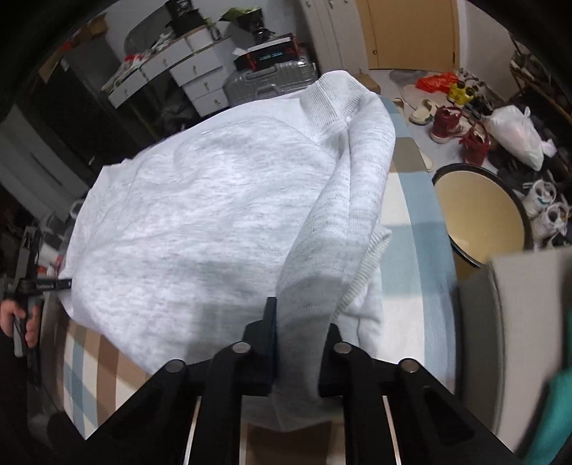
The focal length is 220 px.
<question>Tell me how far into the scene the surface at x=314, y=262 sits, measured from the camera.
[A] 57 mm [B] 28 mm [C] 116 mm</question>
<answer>C</answer>
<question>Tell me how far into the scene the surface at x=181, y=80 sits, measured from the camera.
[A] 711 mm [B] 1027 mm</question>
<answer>B</answer>
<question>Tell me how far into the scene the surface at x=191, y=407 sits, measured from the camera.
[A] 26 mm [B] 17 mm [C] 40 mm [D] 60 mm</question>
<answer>D</answer>
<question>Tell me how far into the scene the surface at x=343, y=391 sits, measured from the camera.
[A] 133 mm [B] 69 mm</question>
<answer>B</answer>
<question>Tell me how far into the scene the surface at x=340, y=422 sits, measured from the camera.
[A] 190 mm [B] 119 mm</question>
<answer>B</answer>
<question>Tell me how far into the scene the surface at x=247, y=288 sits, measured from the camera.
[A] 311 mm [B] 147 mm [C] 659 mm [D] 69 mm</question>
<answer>B</answer>
